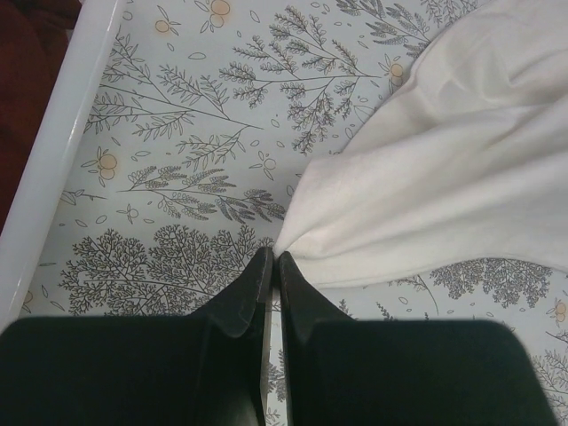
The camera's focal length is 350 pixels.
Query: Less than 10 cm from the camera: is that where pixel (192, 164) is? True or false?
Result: False
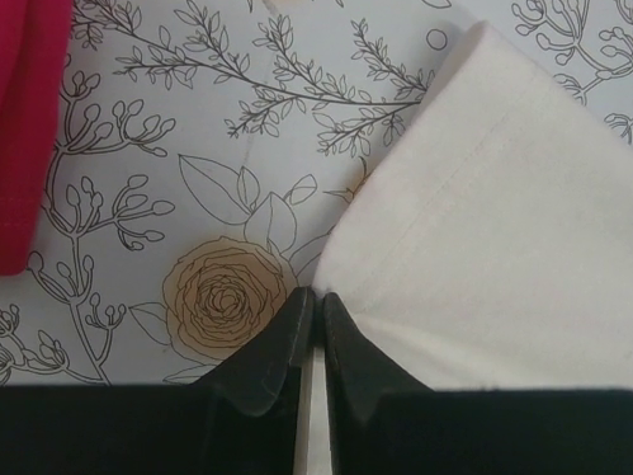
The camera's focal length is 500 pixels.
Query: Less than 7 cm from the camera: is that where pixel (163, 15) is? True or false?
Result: False
